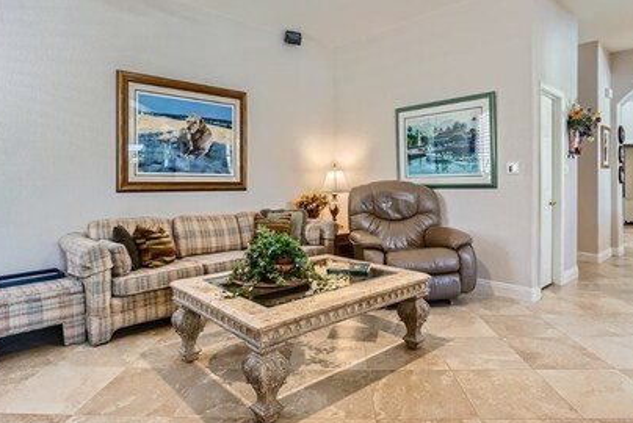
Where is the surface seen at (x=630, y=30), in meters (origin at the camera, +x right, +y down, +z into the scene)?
(3.86, -2.23, 4.43)

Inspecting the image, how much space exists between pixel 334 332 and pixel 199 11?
3.34 m

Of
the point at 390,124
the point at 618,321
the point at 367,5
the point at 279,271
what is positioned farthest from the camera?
the point at 390,124

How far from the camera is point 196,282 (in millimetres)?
2453

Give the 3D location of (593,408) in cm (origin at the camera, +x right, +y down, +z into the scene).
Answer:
(133, 93, 188)

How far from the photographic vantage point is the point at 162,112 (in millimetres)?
3696

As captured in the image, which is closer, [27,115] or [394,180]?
[27,115]

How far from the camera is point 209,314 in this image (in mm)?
2117

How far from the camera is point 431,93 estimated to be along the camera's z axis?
158 inches

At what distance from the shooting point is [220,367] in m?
2.43

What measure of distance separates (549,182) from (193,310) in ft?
11.6

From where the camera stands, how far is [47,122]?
3.13m

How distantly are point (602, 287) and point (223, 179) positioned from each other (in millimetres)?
4034

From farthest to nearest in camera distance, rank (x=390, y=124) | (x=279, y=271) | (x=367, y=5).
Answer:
(x=390, y=124) → (x=367, y=5) → (x=279, y=271)

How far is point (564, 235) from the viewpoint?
4.07 meters

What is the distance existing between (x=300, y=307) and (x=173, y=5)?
3275mm

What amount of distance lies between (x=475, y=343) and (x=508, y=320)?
589mm

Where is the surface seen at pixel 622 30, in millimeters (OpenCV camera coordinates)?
(3757, -2226, 4429)

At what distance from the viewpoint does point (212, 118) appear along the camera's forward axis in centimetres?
401

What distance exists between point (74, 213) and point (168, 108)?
124 centimetres

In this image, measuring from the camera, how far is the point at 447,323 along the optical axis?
301 centimetres

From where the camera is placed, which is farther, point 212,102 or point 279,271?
point 212,102

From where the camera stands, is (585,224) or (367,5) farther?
(585,224)
